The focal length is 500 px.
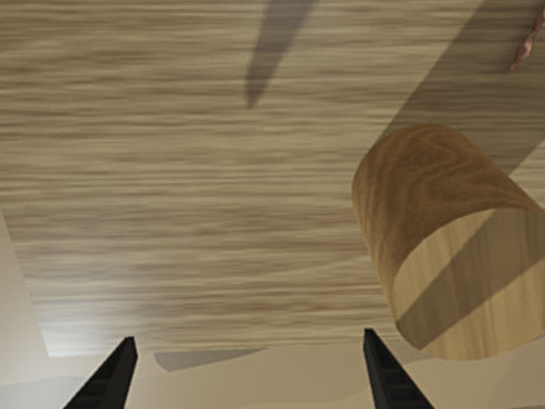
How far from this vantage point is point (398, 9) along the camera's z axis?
0.568ft

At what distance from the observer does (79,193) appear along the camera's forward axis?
0.202 metres

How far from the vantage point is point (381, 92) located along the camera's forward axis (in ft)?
0.611

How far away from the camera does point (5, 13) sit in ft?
0.562

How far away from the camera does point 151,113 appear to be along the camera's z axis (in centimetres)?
18.8

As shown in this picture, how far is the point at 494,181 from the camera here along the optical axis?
14.6 cm

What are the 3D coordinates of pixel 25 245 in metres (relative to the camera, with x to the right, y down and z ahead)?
(-0.103, 0.017, 0.212)

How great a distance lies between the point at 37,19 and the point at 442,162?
142mm

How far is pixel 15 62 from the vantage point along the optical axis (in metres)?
0.178

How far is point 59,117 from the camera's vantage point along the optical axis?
0.616 feet

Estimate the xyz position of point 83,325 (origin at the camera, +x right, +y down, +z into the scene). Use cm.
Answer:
(-8.7, 5.6, 23.3)

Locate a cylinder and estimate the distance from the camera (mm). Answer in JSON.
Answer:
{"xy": [460, 246], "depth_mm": 135}
